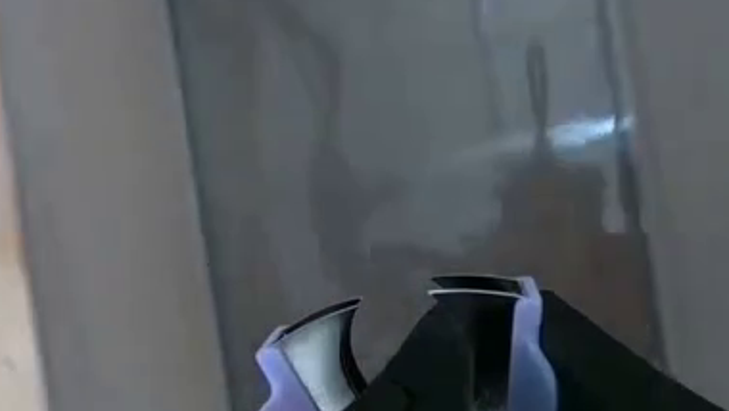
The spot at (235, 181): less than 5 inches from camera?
no

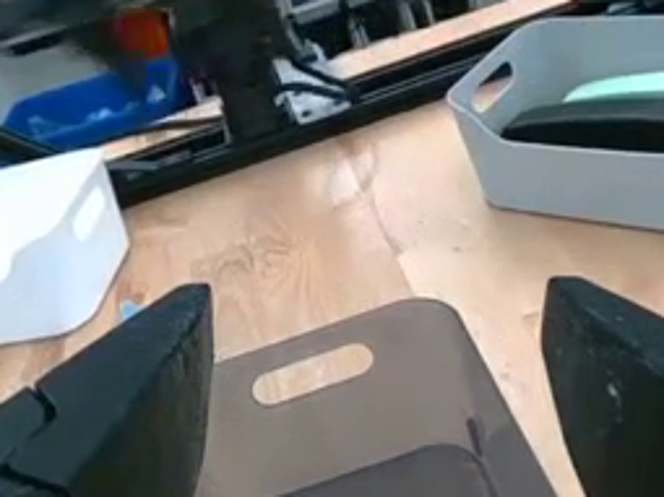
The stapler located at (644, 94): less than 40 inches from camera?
yes

